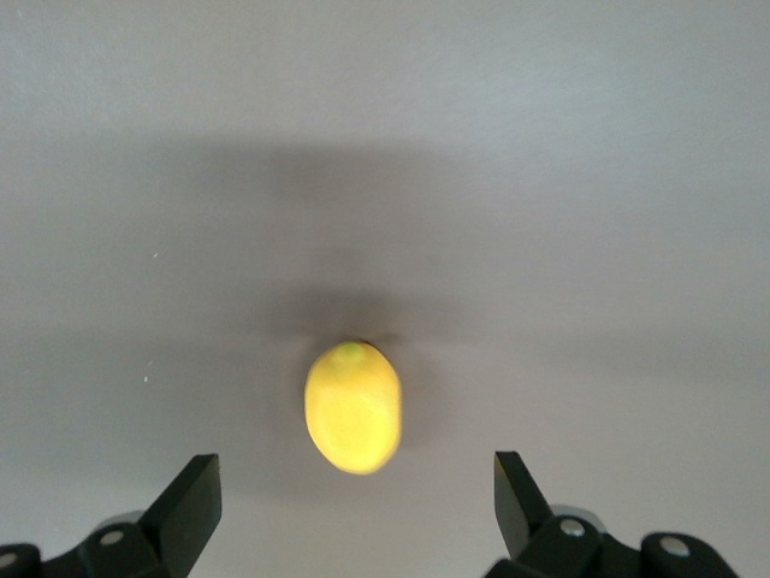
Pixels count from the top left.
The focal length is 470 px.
Report the depth value at the lemon at pixel x=353, y=407. (in centimeters) approx. 28.5 centimeters
Measured side to side, is the lemon at pixel x=353, y=407 larger than 10 centimeters? (Y/N) N
